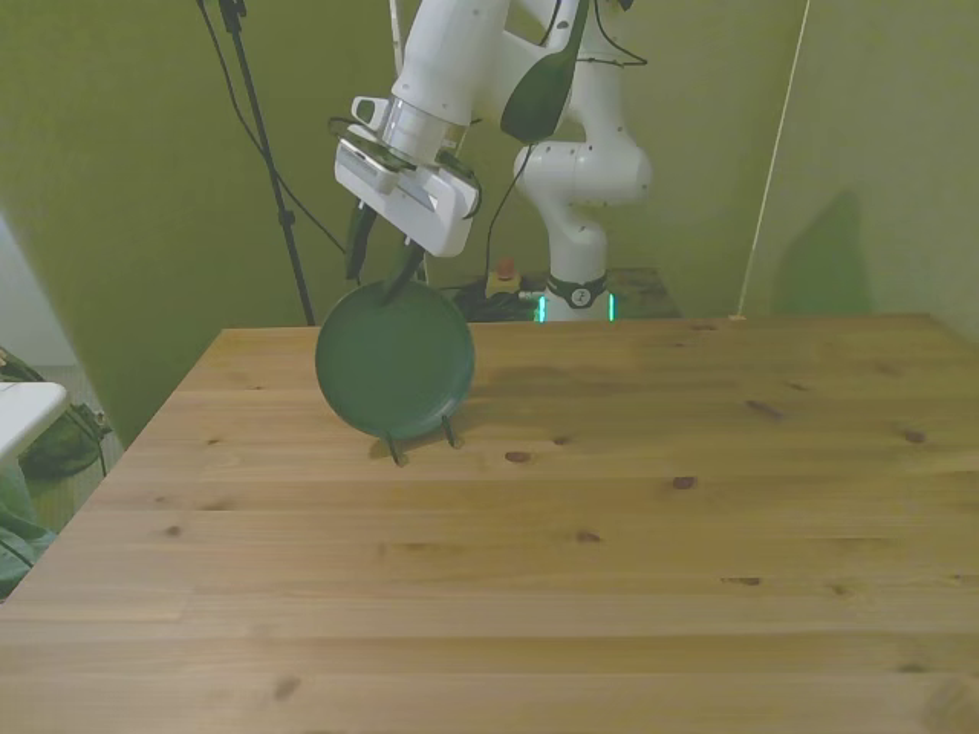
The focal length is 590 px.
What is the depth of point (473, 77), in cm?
58.1
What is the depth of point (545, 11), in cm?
74.8
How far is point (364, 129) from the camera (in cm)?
65.1
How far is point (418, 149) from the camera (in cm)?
60.4
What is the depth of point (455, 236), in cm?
62.0
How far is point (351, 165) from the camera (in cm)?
68.7
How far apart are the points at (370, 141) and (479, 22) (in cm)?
17.1
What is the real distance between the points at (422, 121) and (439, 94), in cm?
3.0
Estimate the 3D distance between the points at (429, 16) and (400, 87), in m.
0.07
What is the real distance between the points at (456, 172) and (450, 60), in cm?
10.2
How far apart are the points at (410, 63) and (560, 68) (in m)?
0.17
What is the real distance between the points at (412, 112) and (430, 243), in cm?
12.9
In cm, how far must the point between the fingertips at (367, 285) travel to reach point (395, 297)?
4.6
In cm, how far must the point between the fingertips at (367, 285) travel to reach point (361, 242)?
5.2
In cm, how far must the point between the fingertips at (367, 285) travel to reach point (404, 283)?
5.8
